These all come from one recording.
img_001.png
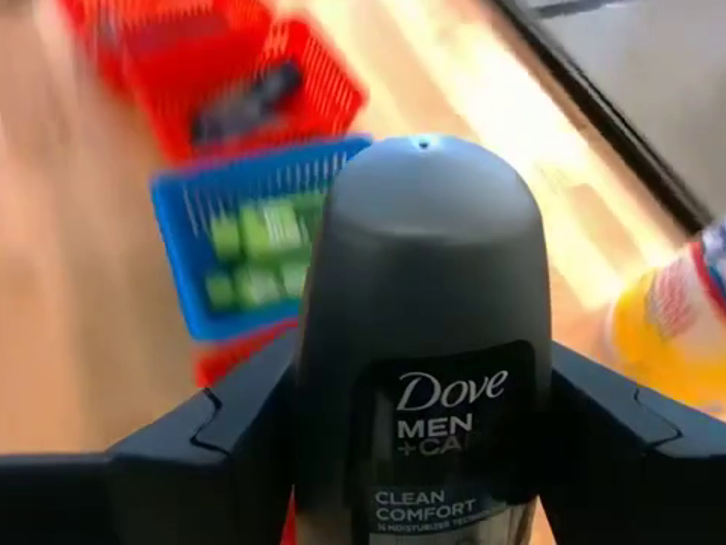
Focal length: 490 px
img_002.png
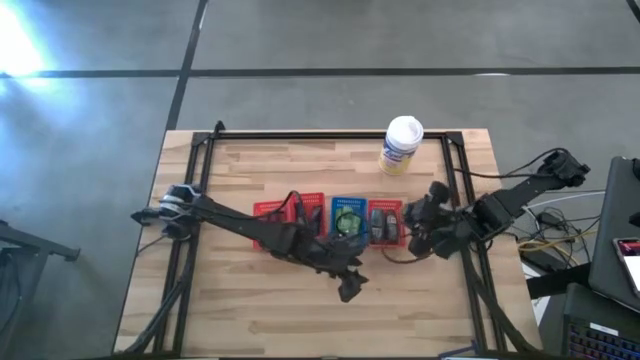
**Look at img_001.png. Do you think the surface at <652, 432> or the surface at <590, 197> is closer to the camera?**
The surface at <652, 432>

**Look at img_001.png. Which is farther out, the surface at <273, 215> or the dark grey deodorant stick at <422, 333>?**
The surface at <273, 215>

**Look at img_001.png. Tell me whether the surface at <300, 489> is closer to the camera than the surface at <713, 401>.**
Yes

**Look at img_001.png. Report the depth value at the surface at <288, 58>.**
16.6 inches

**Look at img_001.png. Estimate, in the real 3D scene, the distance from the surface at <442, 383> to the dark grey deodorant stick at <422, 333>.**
0.3 inches

